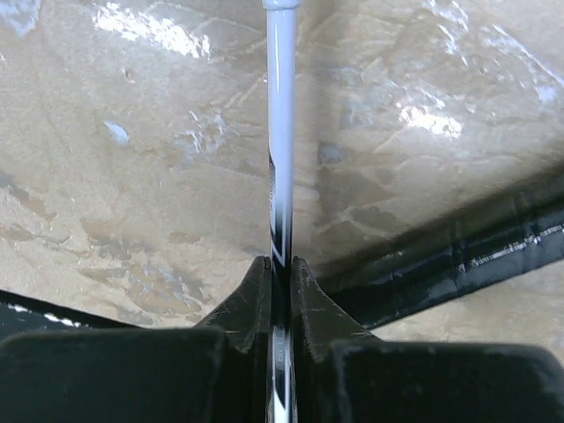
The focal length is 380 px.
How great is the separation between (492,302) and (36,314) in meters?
0.223

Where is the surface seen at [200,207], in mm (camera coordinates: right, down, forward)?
(-32, -2, 151)

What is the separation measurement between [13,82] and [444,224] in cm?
16.2

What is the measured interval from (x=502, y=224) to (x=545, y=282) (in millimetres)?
50

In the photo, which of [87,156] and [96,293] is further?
[96,293]

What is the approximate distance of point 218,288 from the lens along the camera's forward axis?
0.175 metres

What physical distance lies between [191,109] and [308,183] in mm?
48

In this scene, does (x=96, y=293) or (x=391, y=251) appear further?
(x=96, y=293)

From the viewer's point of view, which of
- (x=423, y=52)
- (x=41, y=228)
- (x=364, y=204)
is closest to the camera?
(x=423, y=52)

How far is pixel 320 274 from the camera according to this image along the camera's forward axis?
162 millimetres

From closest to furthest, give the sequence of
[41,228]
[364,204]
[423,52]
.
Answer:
1. [423,52]
2. [364,204]
3. [41,228]

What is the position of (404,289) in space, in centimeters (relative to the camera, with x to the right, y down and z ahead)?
(4.4, 2.8, 13.6)

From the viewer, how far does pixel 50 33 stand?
0.121 meters

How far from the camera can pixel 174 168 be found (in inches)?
5.61

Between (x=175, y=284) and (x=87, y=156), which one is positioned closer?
(x=87, y=156)

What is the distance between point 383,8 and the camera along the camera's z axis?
0.106m

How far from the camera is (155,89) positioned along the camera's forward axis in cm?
12.7

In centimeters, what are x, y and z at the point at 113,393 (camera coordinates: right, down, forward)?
(-1.4, 1.5, 3.0)

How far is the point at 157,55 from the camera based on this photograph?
121 mm

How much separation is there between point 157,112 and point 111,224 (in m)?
0.058

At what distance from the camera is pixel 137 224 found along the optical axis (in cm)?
16.0

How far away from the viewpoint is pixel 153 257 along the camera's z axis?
0.169 meters

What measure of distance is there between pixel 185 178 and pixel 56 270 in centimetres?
9.0
